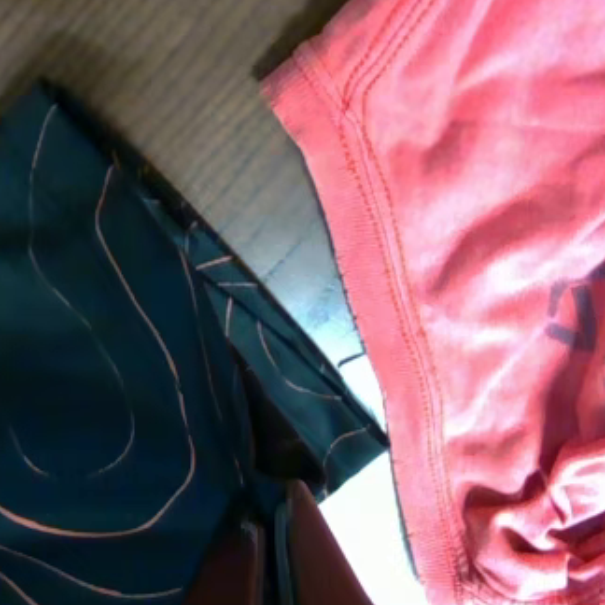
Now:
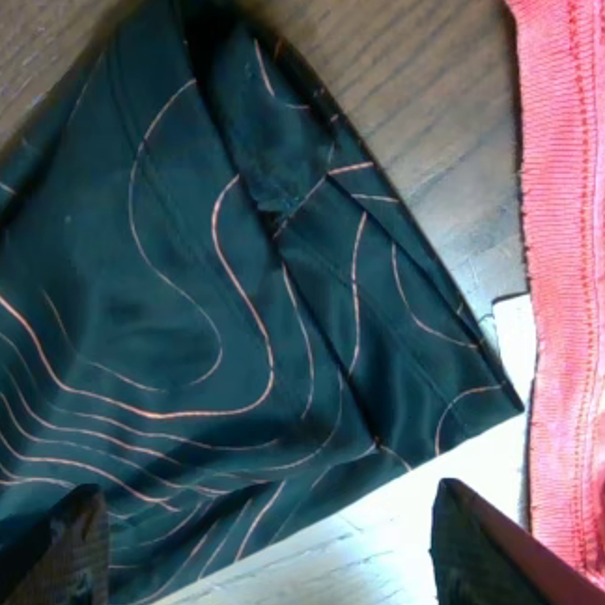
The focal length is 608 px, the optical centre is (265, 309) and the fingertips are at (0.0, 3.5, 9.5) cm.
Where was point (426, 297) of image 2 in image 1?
[293, 361]
